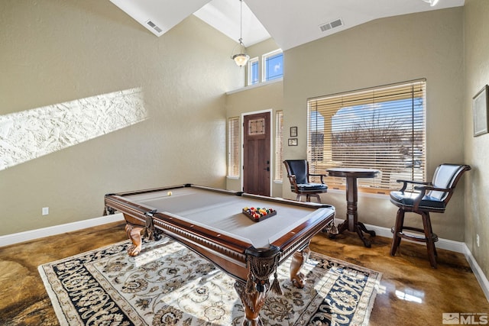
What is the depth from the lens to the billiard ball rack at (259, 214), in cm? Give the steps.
Edges: (242, 212), (276, 214)
True size parallel to the image plane ≈ 27.9 cm
Size in pixels = √((276 - 242)² + (214 - 212)²) = 34 px
Focal length ≈ 220 px
Distance = focal length · true size / size in pixels = 220 · 27.9 / 34 = 180.5 cm
